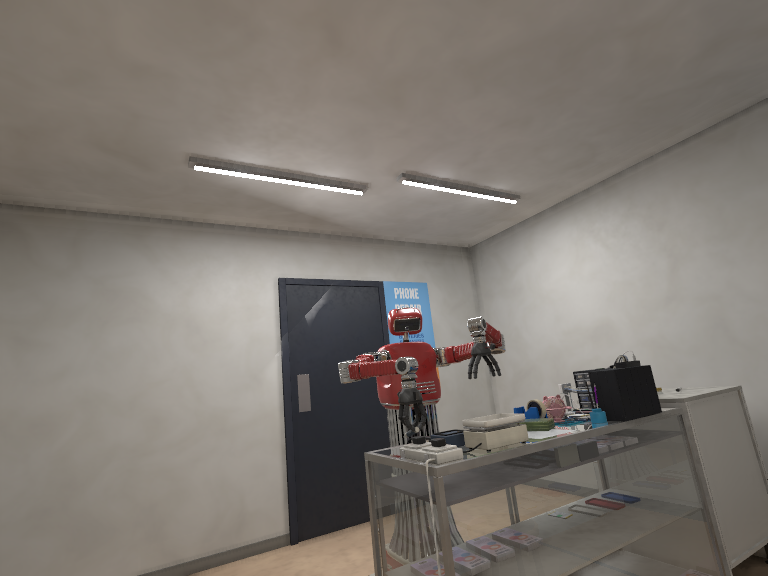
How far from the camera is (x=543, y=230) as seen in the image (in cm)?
385.8

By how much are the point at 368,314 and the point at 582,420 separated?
231.5 centimetres

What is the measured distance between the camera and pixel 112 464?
2667 millimetres

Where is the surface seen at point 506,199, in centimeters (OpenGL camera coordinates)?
(103.5, 74.8, -341.7)

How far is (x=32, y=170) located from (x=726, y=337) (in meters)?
4.421

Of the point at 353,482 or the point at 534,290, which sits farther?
the point at 534,290

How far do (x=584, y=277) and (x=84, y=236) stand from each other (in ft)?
12.902

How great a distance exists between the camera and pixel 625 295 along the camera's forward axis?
10.409 ft

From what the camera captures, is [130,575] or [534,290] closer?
[130,575]

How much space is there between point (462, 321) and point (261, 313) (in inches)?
85.02

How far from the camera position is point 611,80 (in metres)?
2.160

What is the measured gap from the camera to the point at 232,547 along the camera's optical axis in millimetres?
2876

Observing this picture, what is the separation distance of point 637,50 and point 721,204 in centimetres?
133.6

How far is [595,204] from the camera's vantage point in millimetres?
3407

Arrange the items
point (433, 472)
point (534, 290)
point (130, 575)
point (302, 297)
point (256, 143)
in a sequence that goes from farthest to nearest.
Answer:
point (534, 290), point (302, 297), point (130, 575), point (256, 143), point (433, 472)

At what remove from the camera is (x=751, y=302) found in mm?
2503

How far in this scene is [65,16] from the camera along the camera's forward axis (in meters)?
1.500

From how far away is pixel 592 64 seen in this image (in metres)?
2.028

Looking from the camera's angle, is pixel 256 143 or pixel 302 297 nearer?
pixel 256 143

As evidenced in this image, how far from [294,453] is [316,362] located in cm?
73.8

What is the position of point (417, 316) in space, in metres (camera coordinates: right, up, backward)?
(0.186, -0.159, -2.249)

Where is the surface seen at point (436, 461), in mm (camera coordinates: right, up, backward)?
(162, -536, -1249)

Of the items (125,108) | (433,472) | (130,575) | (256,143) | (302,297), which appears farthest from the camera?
(302,297)
